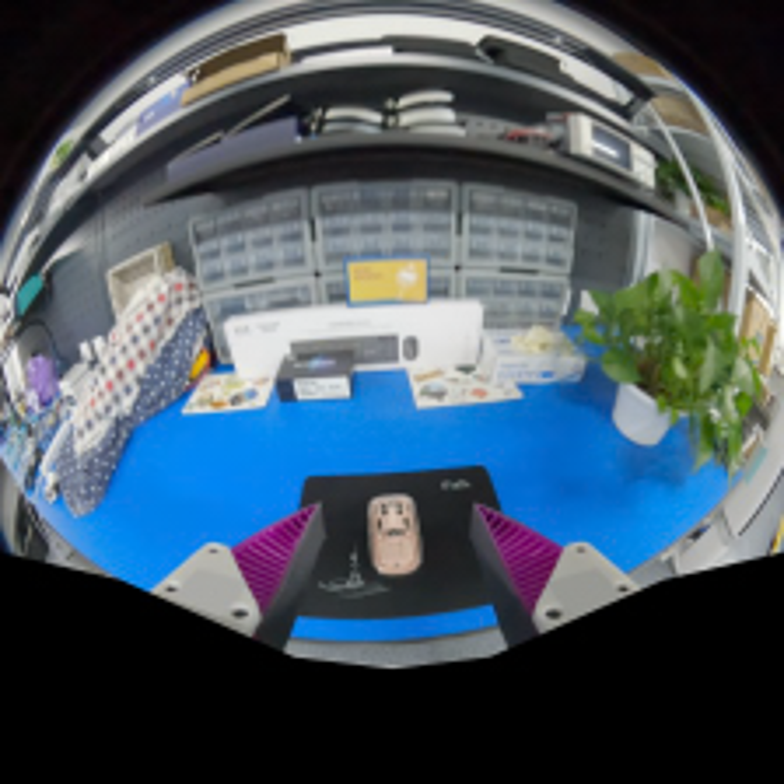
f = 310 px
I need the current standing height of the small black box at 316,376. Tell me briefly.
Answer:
Its top is 56 mm up.
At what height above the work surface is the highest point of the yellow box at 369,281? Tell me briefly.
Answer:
Its top is 224 mm up.
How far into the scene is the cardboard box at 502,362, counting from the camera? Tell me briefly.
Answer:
That's 570 mm.
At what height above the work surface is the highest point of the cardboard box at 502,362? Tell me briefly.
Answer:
It reaches 70 mm.
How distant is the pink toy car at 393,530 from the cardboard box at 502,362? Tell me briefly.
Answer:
That's roughly 388 mm.
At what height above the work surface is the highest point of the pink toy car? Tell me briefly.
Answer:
It reaches 25 mm.
